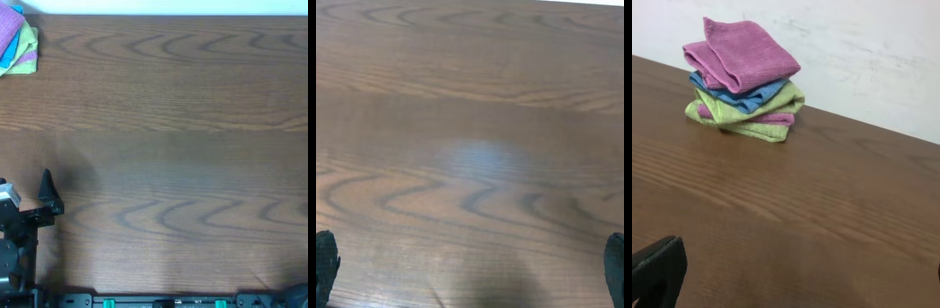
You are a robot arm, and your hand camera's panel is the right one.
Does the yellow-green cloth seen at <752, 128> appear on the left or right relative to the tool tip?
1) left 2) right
1
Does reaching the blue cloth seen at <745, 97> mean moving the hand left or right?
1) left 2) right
1
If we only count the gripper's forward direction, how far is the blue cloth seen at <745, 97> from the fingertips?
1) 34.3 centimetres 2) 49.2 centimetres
1
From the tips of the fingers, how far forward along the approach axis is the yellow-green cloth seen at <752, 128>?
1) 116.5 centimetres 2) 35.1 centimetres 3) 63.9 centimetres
2
